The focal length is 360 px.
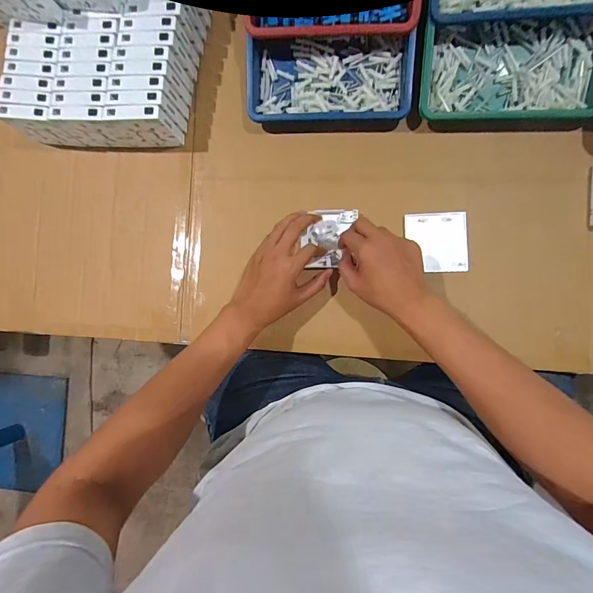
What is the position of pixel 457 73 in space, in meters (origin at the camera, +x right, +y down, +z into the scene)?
(0.229, -0.318, 0.510)

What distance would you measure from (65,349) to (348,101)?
4.681 ft

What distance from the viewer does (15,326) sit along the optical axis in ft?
2.055

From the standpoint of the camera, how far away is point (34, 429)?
56.01 inches

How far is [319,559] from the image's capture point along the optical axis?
192 mm

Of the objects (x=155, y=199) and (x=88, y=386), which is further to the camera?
(x=88, y=386)

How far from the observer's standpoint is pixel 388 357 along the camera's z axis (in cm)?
51.9

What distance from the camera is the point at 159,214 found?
1.948 feet

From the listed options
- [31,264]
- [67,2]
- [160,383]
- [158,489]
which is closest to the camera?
[160,383]

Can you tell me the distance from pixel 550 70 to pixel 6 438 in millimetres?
1852

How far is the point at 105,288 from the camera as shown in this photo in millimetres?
596

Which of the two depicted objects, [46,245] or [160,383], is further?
[46,245]

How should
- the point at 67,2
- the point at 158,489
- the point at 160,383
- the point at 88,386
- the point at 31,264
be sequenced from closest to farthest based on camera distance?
the point at 160,383 < the point at 67,2 < the point at 31,264 < the point at 158,489 < the point at 88,386

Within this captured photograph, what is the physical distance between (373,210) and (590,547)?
19.45 inches

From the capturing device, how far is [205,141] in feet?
1.915

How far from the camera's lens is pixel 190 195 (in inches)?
22.99

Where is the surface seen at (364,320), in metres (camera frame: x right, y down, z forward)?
(0.102, 0.036, 0.532)

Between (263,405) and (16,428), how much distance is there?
137.2 cm

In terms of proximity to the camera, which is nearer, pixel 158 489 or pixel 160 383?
pixel 160 383

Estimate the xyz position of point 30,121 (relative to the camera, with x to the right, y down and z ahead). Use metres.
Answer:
(-0.410, -0.269, 0.551)

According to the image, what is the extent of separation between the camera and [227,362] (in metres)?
0.447

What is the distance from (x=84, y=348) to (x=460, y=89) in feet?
4.861

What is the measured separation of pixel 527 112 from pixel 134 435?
64.9 cm
